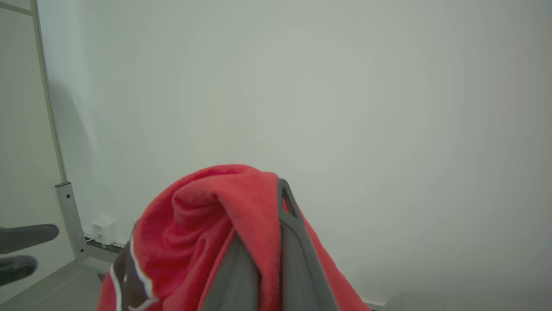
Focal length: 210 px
[request] How far away does pixel (426, 22) sit from the point where this was shot?
[reply] 44.0 cm.
[request] Which of the two, pixel (139, 117) or pixel (406, 190), is further from the camera?
[reply] Pixel (139, 117).
[request] Measure how much further back pixel (106, 75) is relative to pixel (260, 95).
[reply] 13.9 cm.
